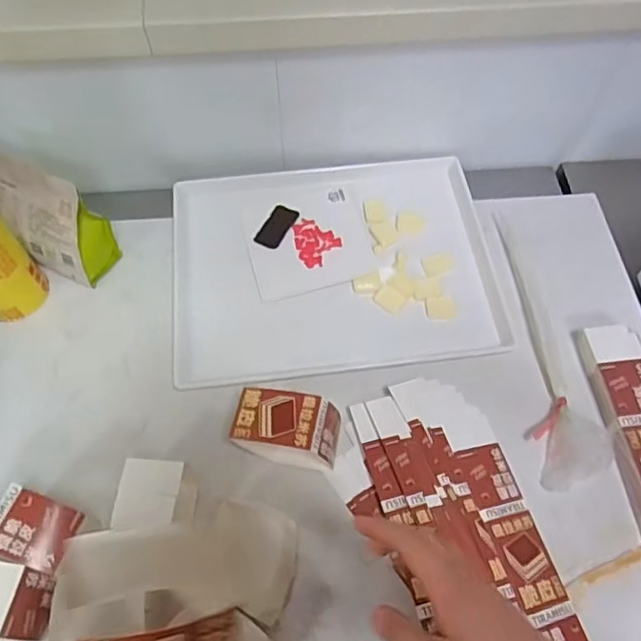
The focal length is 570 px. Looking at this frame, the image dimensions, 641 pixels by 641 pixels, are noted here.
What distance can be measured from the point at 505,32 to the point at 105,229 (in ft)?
2.00

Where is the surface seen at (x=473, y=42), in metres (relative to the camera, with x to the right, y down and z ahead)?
(0.223, -0.407, 0.837)

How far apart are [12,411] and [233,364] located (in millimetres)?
270

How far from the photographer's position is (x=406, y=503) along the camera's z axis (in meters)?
0.61

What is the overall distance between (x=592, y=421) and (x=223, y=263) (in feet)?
1.65

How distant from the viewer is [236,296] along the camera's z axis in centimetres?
75.9

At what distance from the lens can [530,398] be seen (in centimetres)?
69.0

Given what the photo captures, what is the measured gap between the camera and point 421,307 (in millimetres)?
748

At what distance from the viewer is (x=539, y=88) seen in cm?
84.8

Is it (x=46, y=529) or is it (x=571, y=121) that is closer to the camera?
(x=46, y=529)

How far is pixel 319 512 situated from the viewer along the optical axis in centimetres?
62.8

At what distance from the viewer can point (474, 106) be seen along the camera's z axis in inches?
35.76

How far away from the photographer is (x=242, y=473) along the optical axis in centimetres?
64.6

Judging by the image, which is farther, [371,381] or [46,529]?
[371,381]

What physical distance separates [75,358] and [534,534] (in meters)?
0.58

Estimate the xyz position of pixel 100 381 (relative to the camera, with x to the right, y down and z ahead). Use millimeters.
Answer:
(-273, 76, 709)

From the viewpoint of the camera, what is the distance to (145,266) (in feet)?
2.58

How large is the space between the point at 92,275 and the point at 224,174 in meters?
0.27

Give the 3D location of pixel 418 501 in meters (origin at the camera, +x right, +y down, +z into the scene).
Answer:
(0.105, 0.193, 0.610)

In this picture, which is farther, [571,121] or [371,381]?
[571,121]

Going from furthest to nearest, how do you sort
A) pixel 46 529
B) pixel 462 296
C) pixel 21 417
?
1. pixel 462 296
2. pixel 21 417
3. pixel 46 529

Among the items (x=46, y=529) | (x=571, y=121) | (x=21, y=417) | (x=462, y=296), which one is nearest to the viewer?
(x=46, y=529)

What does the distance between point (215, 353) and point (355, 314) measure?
186mm
